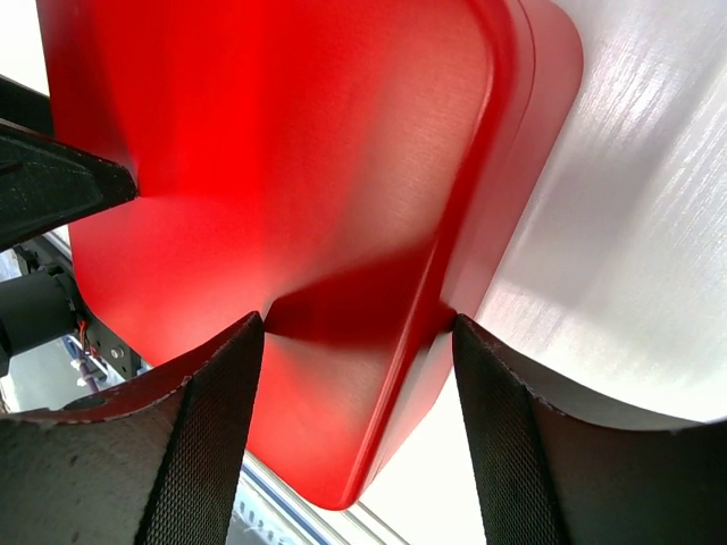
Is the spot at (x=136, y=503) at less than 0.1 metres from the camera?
Yep.

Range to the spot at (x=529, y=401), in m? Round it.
Roughly 0.08 metres from the viewpoint.

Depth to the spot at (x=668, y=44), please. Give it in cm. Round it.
That's 11 centimetres.

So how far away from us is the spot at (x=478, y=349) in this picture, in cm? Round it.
Somewhere near 12 centimetres.

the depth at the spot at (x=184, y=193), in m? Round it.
Somewhere near 0.15 metres.

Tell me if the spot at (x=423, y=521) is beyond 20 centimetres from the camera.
Yep.

